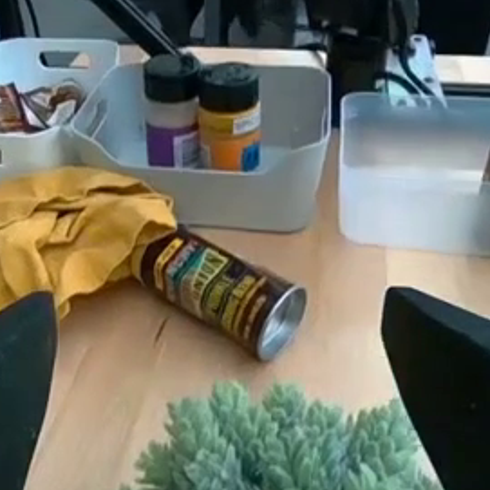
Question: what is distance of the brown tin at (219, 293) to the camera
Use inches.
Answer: roughly 14.1 inches

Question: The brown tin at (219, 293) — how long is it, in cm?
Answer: roughly 11.0 centimetres

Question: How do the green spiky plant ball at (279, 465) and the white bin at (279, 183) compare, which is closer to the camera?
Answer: the green spiky plant ball

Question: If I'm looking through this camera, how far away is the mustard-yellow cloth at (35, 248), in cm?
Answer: roughly 37.6 centimetres

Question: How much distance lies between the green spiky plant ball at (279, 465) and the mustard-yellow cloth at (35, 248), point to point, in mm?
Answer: roughly 247 millimetres

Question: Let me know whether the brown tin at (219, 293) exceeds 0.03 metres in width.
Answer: yes

